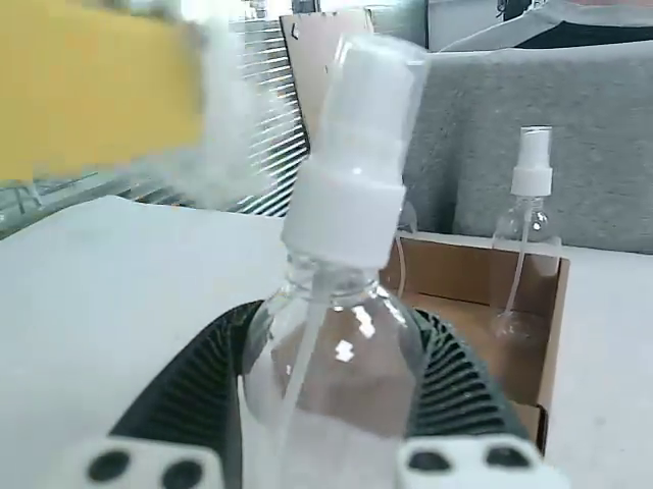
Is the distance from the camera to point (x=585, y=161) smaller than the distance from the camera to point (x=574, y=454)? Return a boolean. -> false
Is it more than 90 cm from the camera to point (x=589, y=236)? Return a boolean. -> false
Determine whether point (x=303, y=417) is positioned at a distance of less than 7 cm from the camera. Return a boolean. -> false
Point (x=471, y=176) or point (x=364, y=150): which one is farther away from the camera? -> point (x=471, y=176)
